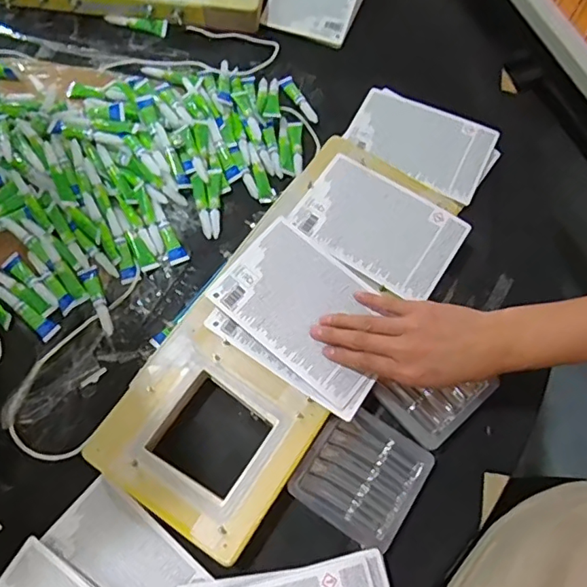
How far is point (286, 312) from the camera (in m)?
0.507
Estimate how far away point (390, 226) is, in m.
0.559
